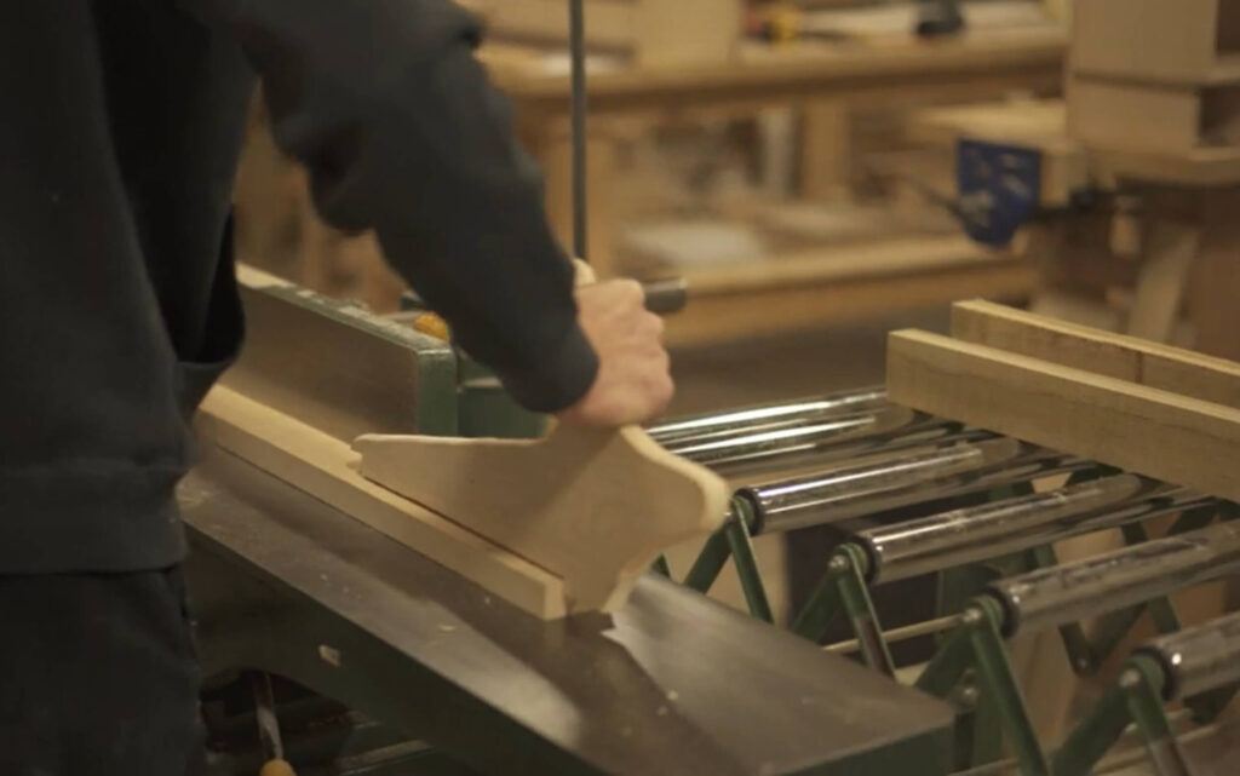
check: width of the metal roller @ (x=1016, y=524) < 0.02 meters? Answer yes or no.

No.

